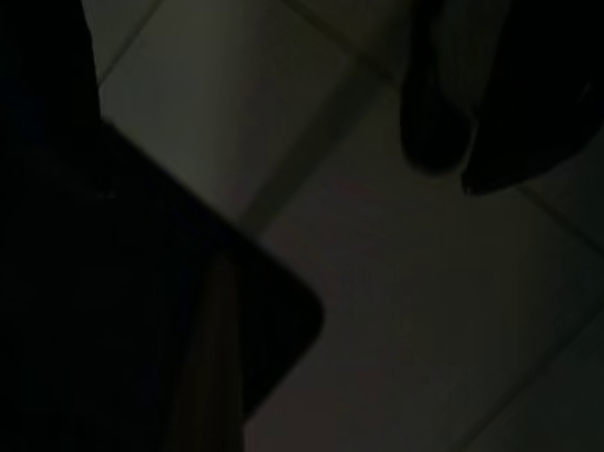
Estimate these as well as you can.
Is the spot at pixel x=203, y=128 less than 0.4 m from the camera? Nope.
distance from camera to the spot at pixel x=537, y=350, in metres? About 0.646 m.
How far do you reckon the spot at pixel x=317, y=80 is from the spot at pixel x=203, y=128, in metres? About 0.133 m.
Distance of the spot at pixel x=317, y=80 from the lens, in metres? About 0.635 m.
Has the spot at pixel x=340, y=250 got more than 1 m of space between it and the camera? Nope.
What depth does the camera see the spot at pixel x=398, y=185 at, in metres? About 0.639 m.
